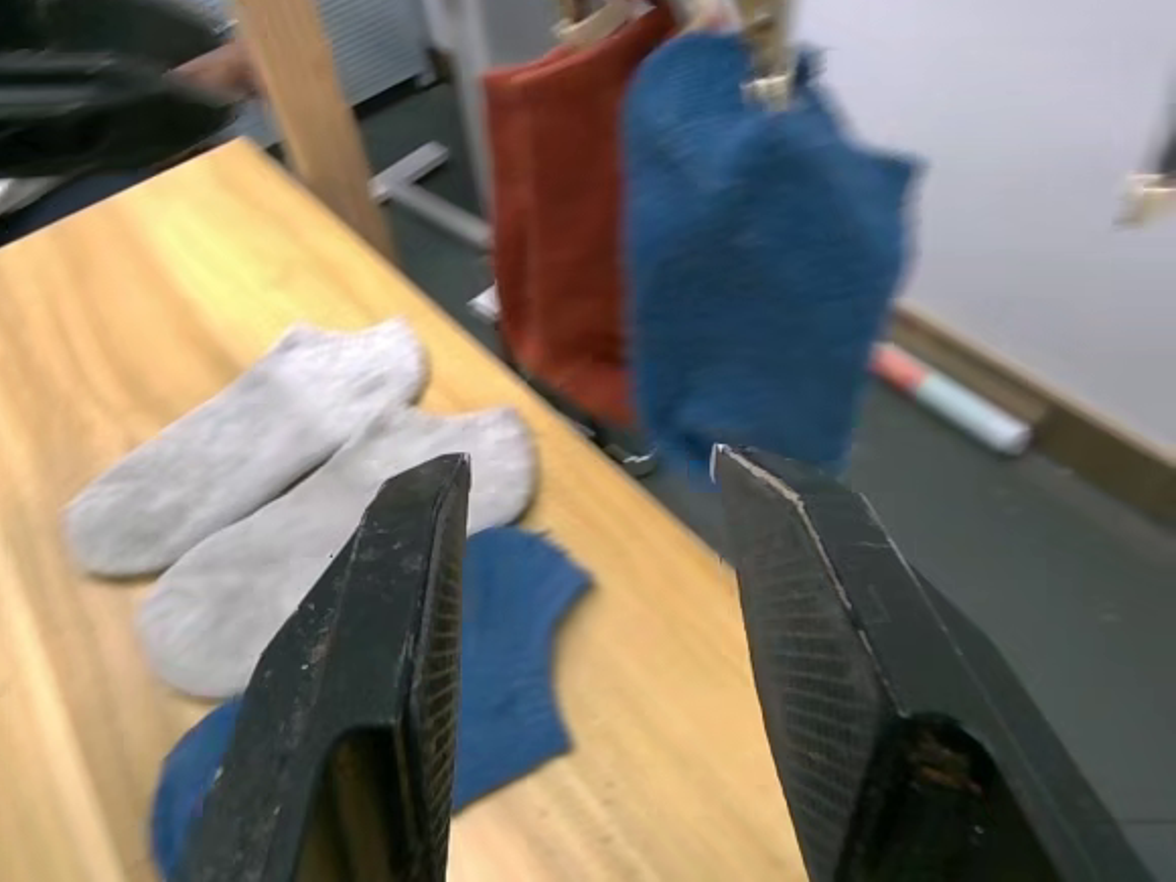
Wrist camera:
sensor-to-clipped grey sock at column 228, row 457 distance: 38.3 centimetres.
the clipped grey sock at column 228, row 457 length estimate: 19.2 centimetres.
